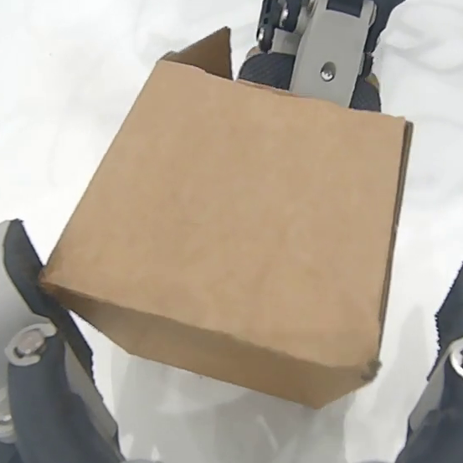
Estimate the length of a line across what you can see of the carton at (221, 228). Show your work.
Real size ≈ 8.3 cm
Edges: (84, 195), (390, 270)
Size in pixels = √((390 - 84)² + (270 - 195)²) = 315 px
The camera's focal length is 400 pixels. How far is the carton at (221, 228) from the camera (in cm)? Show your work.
Distance = focal length × real size / size in pixels = 400 × 8.3 / 315 = 10.5 cm
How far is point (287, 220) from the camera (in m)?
0.105
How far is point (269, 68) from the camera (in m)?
0.152
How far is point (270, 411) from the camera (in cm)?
15.7
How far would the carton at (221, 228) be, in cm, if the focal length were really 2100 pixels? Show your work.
Distance = focal length × real size / size in pixels = 2100 × 8.3 / 315 = 55.3 cm
